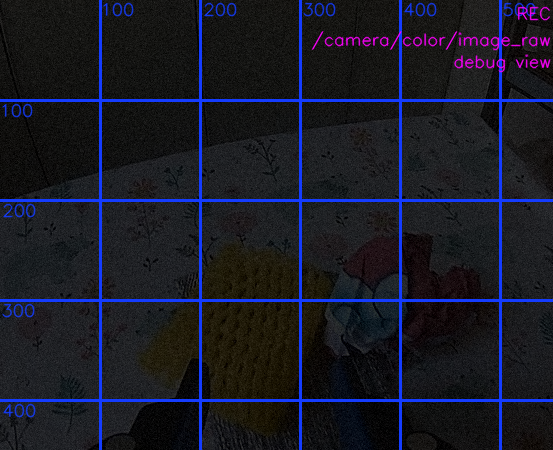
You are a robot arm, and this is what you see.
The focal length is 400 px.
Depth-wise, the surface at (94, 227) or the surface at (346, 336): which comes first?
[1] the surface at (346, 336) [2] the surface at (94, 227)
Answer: 1
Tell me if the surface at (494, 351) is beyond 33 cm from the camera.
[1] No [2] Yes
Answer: 1
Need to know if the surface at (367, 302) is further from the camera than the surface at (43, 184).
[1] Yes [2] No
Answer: 2
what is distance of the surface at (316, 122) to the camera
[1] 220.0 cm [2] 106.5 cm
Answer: 2
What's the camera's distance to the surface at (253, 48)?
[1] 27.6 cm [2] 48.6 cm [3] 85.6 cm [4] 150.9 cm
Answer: 3
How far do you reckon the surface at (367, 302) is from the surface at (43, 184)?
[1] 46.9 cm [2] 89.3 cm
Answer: 2
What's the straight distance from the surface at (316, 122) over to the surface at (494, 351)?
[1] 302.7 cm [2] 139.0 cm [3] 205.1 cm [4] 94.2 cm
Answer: 4
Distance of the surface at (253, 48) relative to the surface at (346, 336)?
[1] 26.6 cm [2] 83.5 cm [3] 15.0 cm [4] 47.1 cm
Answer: 2
